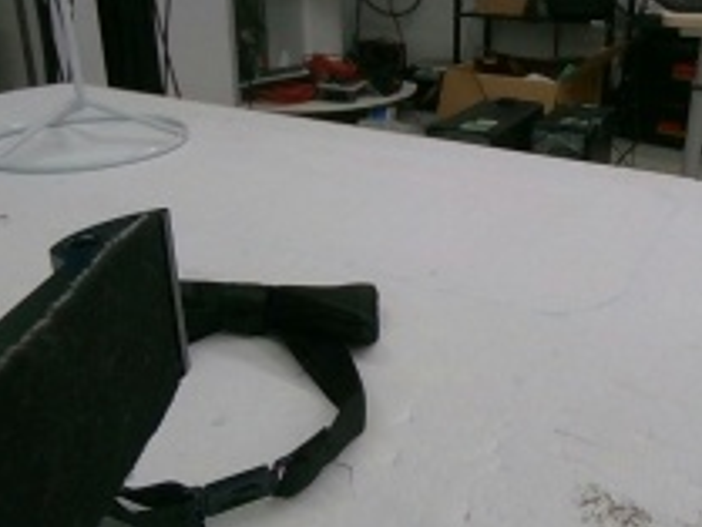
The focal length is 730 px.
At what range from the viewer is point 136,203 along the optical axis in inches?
15.79

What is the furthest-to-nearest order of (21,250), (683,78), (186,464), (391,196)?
(683,78) → (391,196) → (21,250) → (186,464)

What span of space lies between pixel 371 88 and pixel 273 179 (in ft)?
8.761

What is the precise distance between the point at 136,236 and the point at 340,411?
129 millimetres

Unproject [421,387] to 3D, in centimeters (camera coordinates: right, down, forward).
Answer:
(2.3, 3.9, 23.0)

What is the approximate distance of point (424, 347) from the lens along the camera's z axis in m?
0.252

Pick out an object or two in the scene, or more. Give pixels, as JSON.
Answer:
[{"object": "black bow tie", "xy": [256, 397]}]

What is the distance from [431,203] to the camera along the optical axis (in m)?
0.384

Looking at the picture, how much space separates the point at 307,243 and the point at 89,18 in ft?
4.046

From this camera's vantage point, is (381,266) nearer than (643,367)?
No

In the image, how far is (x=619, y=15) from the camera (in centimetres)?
281.7

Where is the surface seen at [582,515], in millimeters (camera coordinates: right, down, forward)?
(57, 62, 177)

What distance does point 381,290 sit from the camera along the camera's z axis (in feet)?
0.962

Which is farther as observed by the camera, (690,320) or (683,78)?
(683,78)

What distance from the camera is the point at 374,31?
11.216ft

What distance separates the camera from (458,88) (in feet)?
8.456

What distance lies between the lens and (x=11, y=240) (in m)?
0.359

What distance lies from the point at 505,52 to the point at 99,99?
111.17 inches
